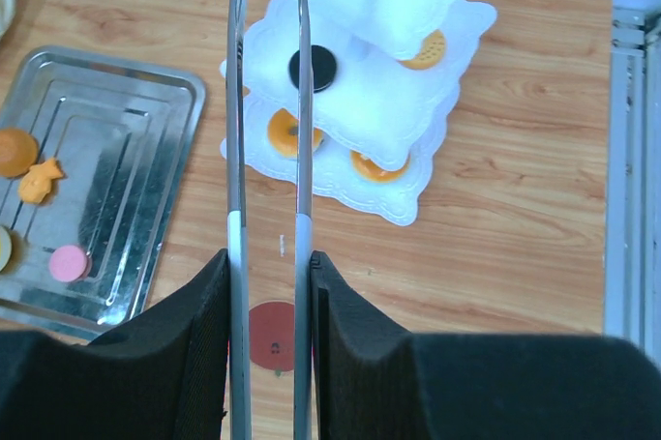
**Question:** Check whether the width of the pink biscuit at (68, 260) is under 11 centimeters.
**Answer:** Yes.

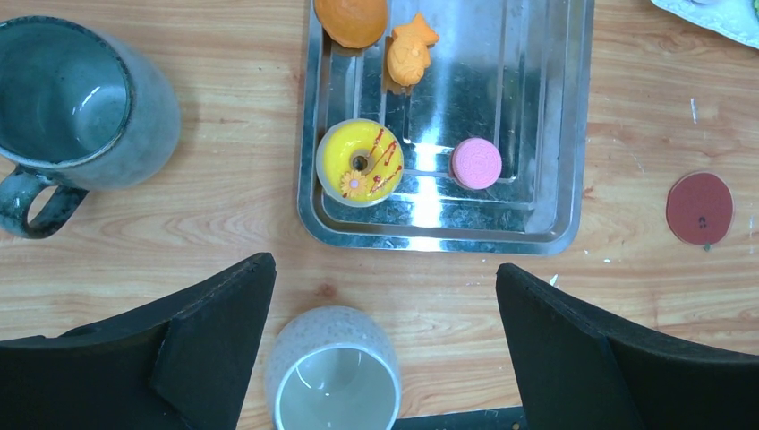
**Question:** Check whether the width of the yellow doughnut at (359, 154) is under 4 centimeters.
**Answer:** No.

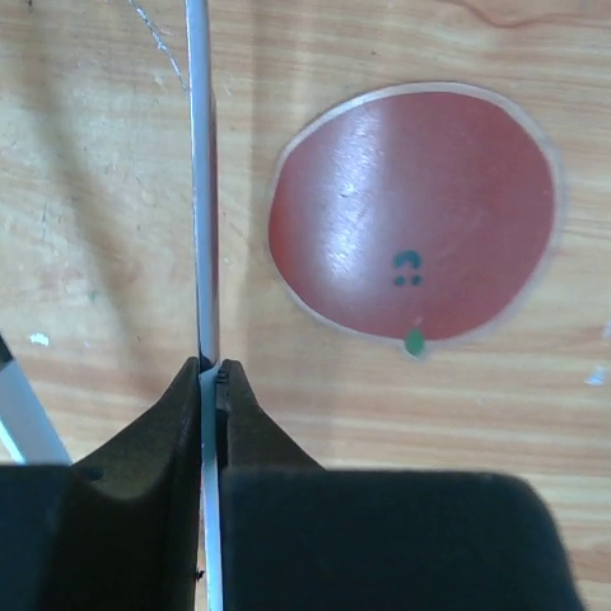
**Question:** Check whether the width of the red coaster at (413, 215) is under 14 centimeters.
**Answer:** Yes.

